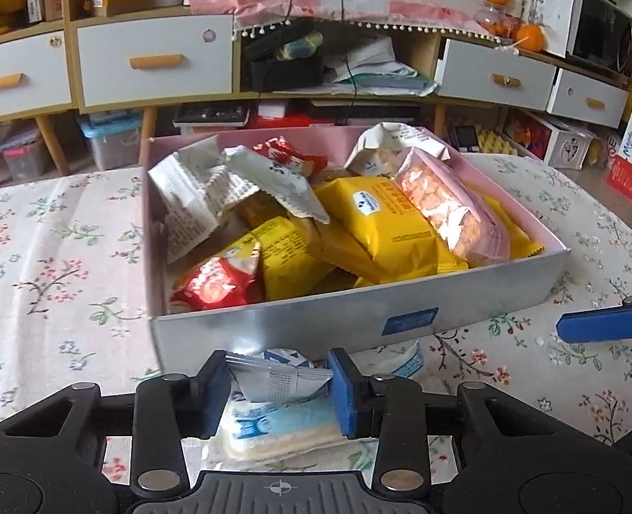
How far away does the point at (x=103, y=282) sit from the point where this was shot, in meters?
Roughly 0.233 meters.

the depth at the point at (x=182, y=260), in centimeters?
Roughly 24.2 centimeters.

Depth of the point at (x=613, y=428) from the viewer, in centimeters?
Roughly 17.7 centimeters.

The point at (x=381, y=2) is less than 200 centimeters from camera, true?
Yes.

